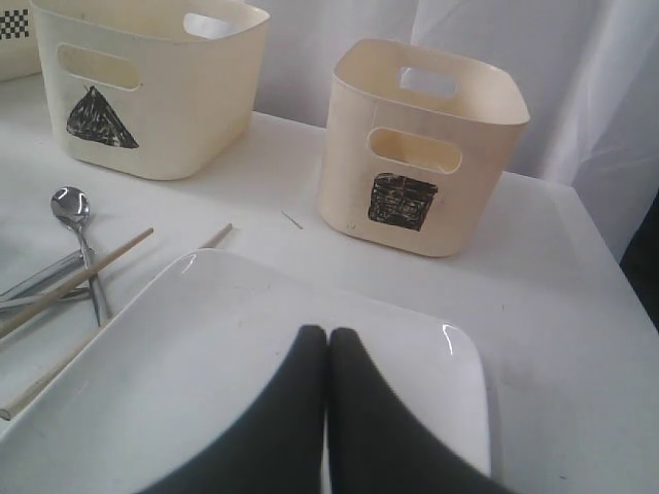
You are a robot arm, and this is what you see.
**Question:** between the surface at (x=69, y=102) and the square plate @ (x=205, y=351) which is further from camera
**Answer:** surface at (x=69, y=102)

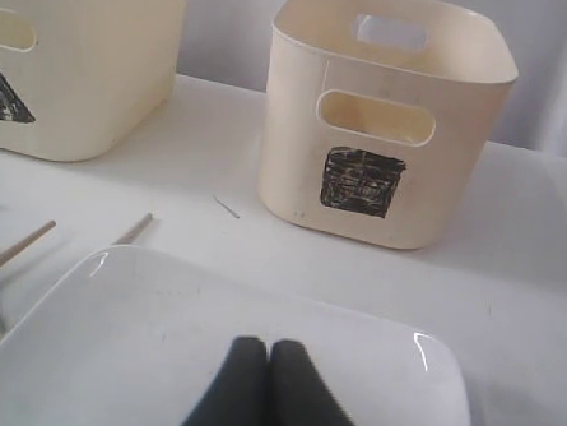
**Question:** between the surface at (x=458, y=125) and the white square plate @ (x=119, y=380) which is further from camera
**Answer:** surface at (x=458, y=125)

